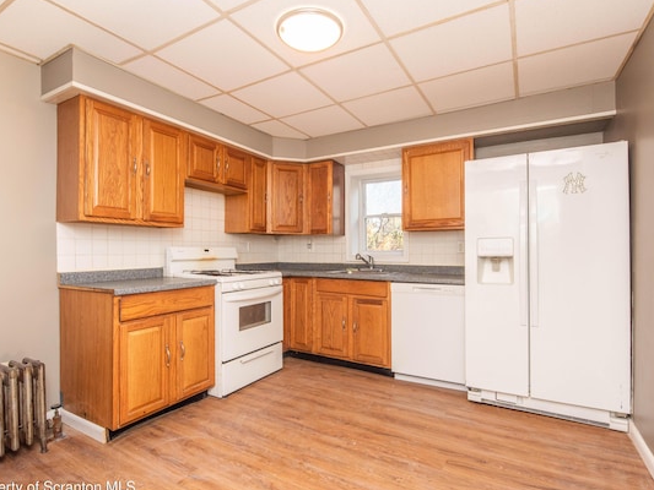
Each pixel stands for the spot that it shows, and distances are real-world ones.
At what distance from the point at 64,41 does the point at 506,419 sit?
3.60 m

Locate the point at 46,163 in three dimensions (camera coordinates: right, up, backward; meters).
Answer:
(-1.83, 0.53, -2.31)

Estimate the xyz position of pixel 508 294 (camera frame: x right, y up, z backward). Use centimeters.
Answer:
(127, -35, -264)

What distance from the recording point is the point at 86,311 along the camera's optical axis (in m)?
2.23

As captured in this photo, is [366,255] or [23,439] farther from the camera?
[366,255]

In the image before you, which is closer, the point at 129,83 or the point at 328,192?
the point at 129,83

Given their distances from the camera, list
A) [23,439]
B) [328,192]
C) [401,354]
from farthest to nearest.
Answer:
[328,192], [401,354], [23,439]

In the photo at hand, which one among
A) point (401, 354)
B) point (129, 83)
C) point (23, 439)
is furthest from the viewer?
point (401, 354)

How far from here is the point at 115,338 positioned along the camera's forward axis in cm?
210

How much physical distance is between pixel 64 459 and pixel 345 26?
2.79 meters

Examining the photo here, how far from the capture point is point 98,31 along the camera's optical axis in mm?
1955

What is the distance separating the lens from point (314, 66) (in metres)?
2.41

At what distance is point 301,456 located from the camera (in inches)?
78.9

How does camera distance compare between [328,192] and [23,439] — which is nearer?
[23,439]

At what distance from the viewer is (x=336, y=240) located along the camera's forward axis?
425cm

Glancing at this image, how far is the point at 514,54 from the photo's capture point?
2.30 metres

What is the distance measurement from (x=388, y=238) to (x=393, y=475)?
8.41 feet

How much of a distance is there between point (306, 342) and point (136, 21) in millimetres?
2912

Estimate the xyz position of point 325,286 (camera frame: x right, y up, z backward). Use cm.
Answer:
(-2, -40, -358)

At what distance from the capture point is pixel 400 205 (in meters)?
4.03

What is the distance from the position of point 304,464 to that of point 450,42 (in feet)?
8.13

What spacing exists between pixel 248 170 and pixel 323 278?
4.26 ft

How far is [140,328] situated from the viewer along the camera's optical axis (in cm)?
224
